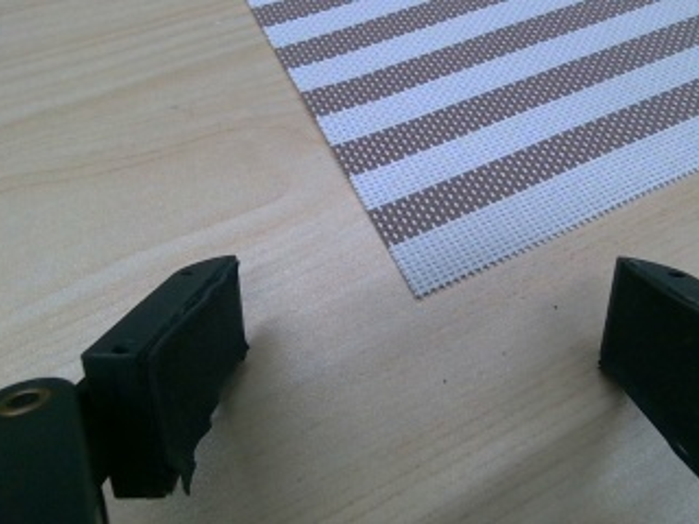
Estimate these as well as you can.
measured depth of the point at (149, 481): 67 millimetres
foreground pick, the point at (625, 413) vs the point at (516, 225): the point at (625, 413)
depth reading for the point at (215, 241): 119 millimetres
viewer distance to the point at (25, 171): 134 millimetres
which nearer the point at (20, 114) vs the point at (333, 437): the point at (333, 437)
